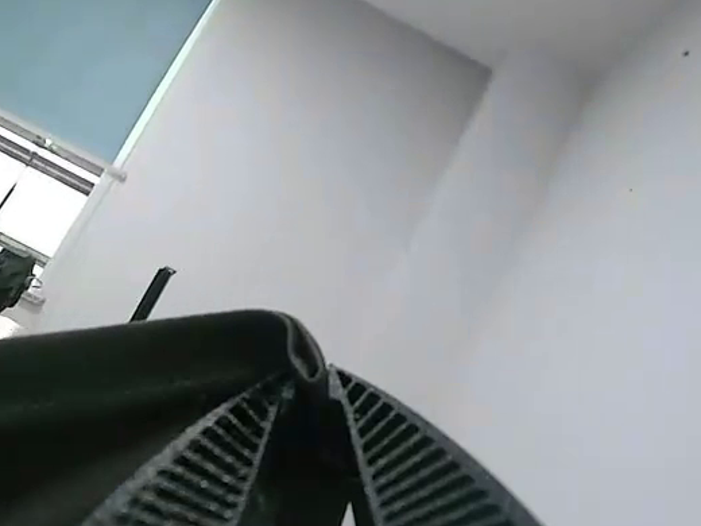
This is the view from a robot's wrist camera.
distance from camera to the point at 649,35 in m? Answer in JSON.
=> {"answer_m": 1.62}
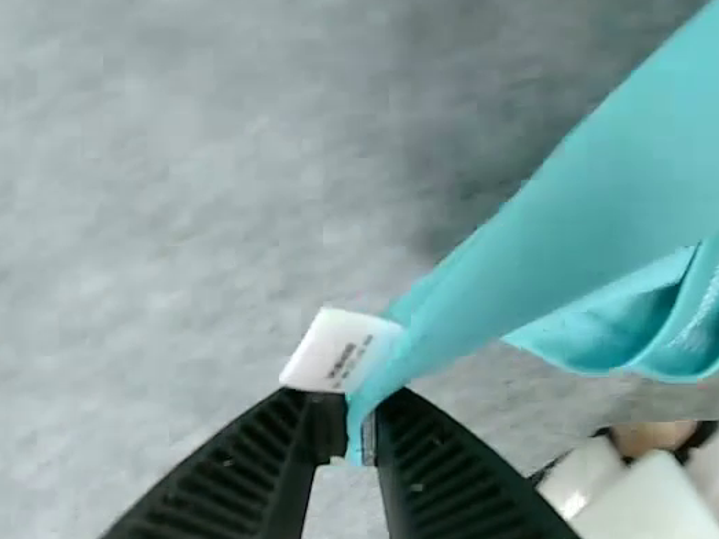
distance from camera to the small white label at pixel 338,349 in m? Answer in JSON.
=> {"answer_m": 0.11}
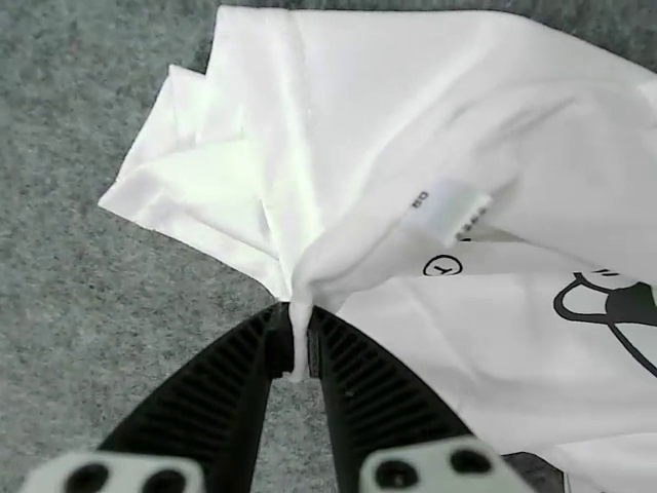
distance from camera to the point at 253,154 in m? Answer in JSON.
=> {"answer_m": 0.15}
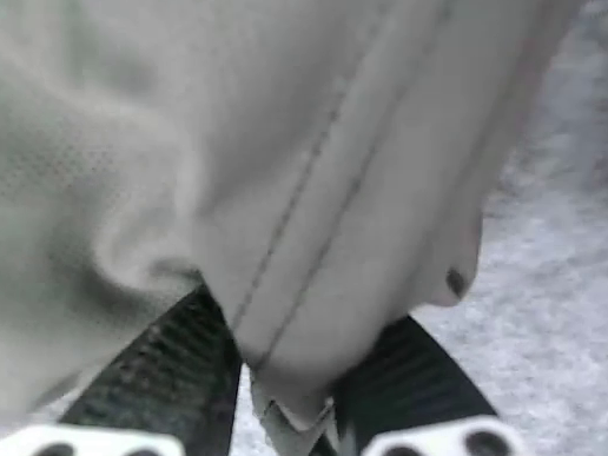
distance from camera to the point at 587,264 in m? Answer in JSON.
=> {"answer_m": 0.12}
